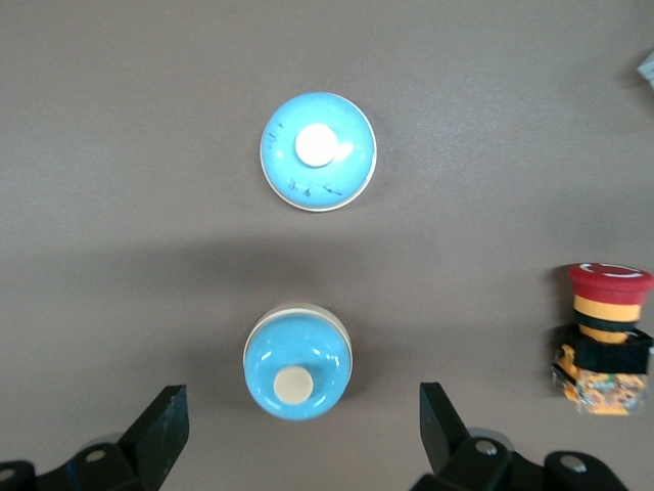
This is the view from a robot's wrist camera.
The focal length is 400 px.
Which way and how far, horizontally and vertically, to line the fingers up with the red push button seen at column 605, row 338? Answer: right by 0.16 m, up by 0.01 m
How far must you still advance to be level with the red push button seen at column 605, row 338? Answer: roughly 0.04 m
